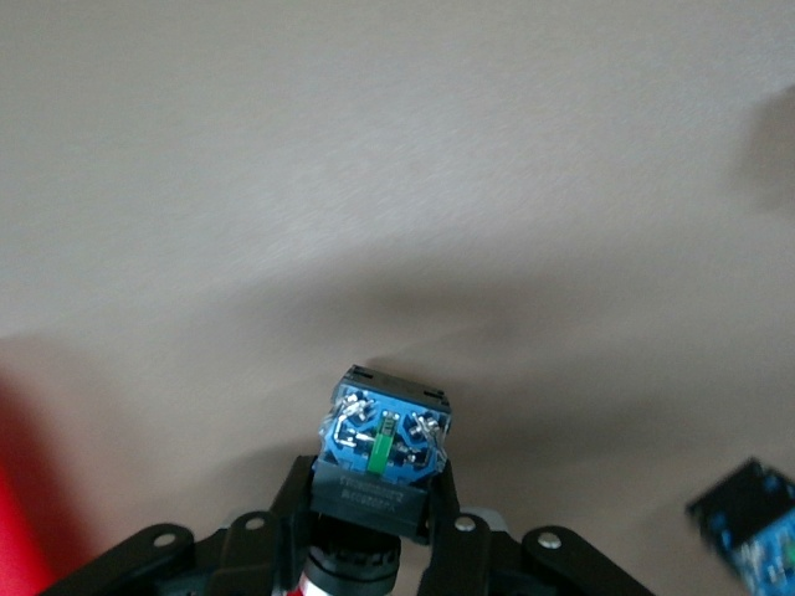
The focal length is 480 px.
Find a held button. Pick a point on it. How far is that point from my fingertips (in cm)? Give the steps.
Where the fingertips would meet: pixel (371, 485), depth ≈ 16.4 cm
Held button: pixel (384, 448), depth ≈ 14.1 cm
Ahead = object depth - fingertip depth = 14.1 - 16.4 = -2.3 cm
Right of the fingertips ≈ 0.5 cm
Down from the fingertips ≈ -2.0 cm
Straight-line distance = √(ahead² + right² + down²) = √((-2.3)² + 0.5² + (-2.0)²) = 3.1 cm
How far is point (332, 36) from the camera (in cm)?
16.3
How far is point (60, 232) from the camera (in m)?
0.17
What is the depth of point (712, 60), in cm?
16.2
